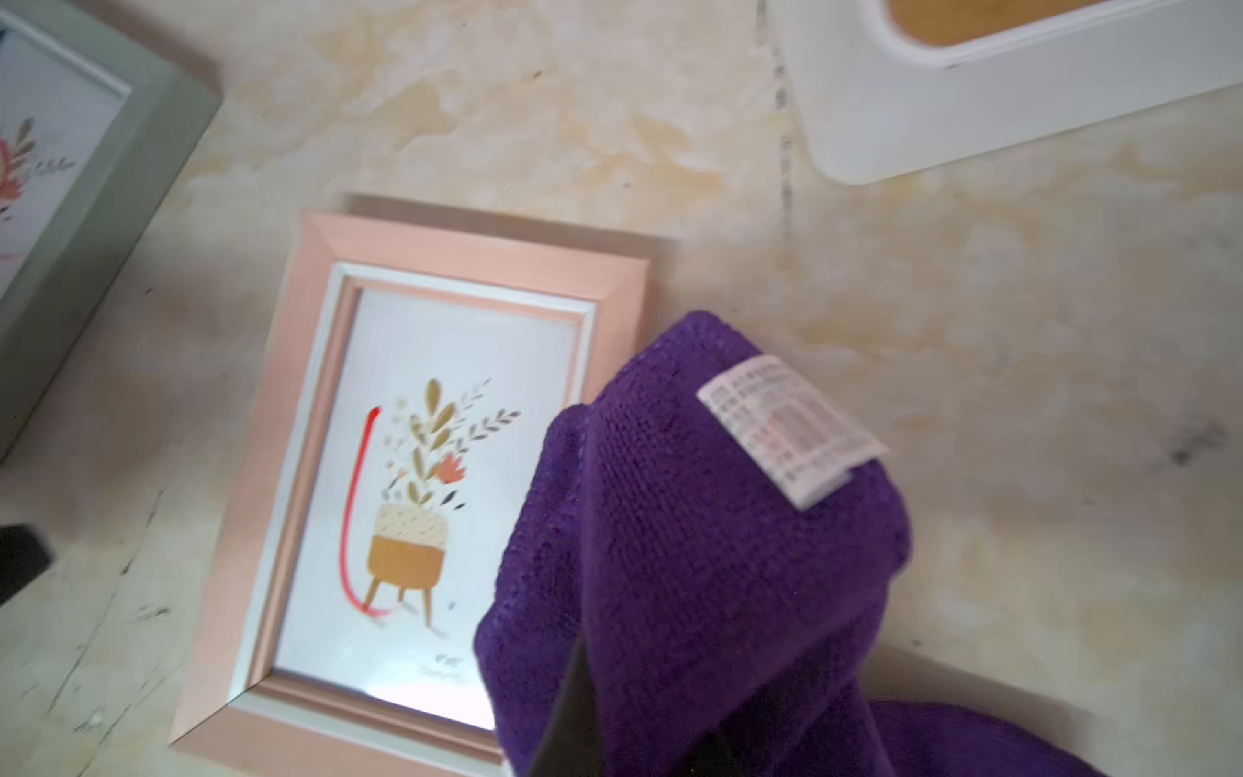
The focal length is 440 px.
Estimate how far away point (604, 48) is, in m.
0.20
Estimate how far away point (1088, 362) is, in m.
0.17
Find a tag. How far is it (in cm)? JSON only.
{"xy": [790, 431], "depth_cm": 7.1}
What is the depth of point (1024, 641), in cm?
15.5
